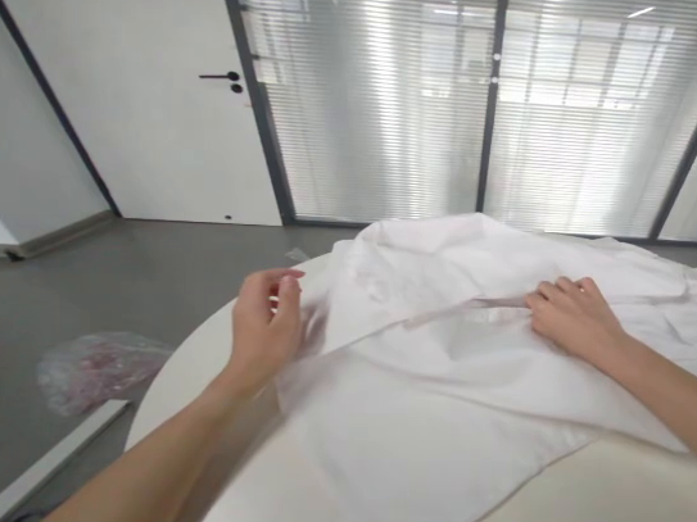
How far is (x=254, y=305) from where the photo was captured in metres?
0.421

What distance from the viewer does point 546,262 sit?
451mm

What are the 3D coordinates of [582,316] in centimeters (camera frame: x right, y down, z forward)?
(22.8, 7.4, 35.8)

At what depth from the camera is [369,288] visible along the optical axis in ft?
1.397

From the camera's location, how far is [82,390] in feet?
4.878

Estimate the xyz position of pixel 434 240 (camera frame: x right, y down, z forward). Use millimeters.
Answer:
(105, -33, 497)

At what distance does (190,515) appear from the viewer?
13.25 inches

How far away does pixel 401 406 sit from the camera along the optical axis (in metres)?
0.393

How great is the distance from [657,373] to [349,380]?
0.292m

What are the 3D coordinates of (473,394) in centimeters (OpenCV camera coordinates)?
(11.8, 17.2, 37.6)

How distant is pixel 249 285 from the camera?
1.432 feet

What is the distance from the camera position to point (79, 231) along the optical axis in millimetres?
2995

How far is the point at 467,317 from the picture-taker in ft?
1.424

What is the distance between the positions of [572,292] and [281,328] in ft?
0.951
